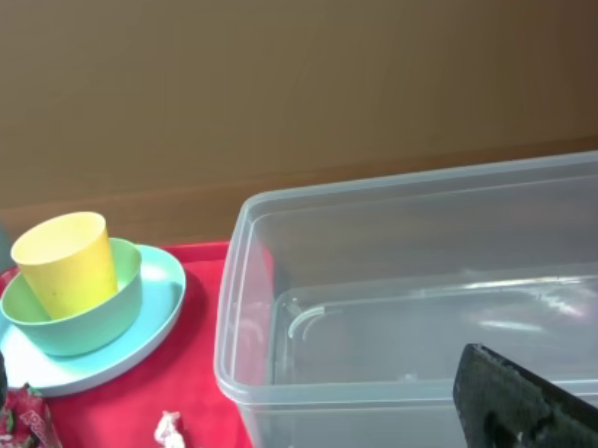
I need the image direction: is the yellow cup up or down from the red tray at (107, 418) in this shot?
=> up
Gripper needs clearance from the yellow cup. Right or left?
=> right
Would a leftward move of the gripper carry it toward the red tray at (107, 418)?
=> yep
